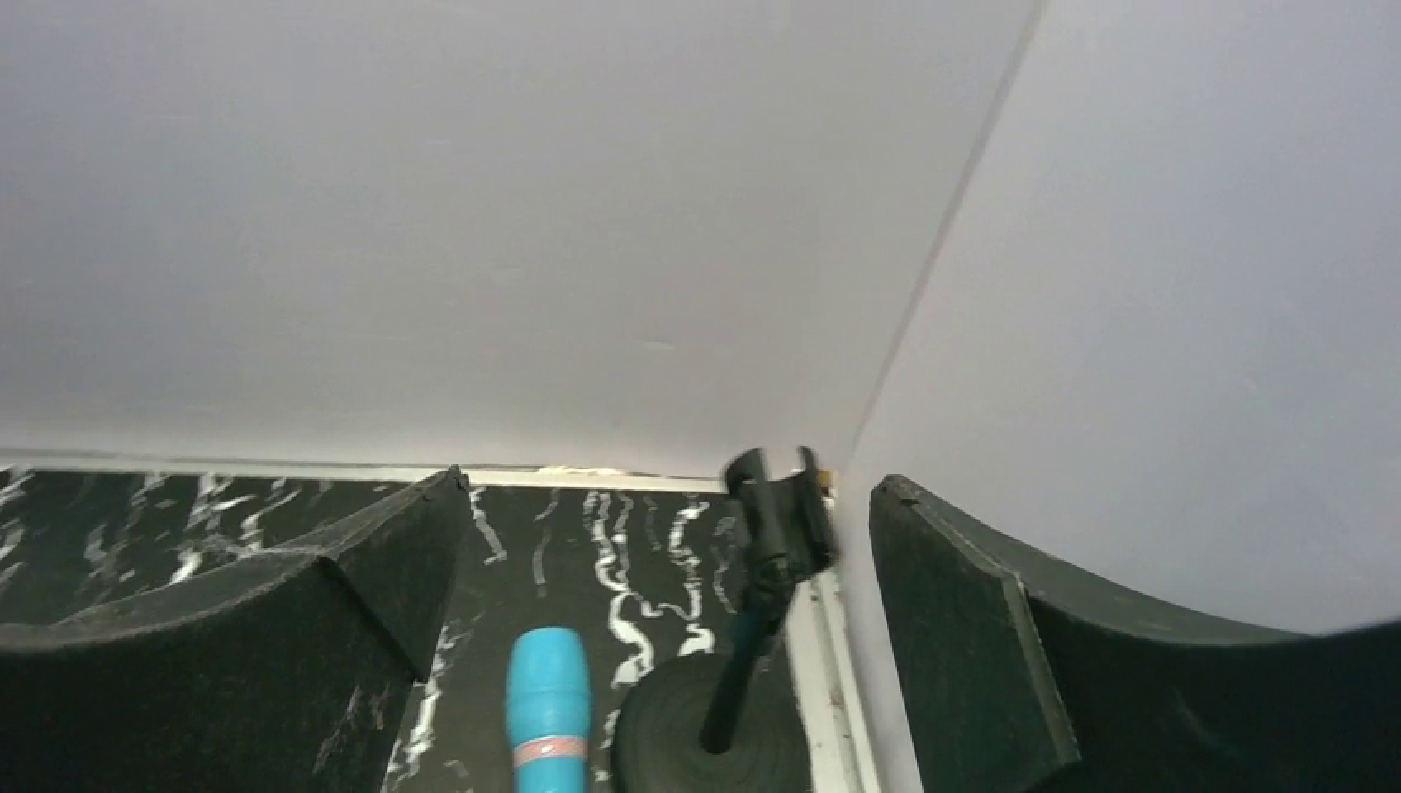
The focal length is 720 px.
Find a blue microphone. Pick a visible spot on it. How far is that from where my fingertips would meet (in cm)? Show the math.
Where the fingertips would meet: at (663, 488), depth ≈ 14.9 cm
Blue microphone: at (547, 673), depth ≈ 38.4 cm
Forward = object depth − fingertip depth = 38.4 − 14.9 = 23.5 cm
Right of the fingertips ≈ -7.5 cm
Down from the fingertips ≈ 12.7 cm
Straight-line distance = √(forward² + right² + down²) = √(23.5² + (-7.5)² + 12.7²) = 27.7 cm
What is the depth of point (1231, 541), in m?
0.226
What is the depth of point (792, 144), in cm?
39.2
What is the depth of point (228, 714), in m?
0.073
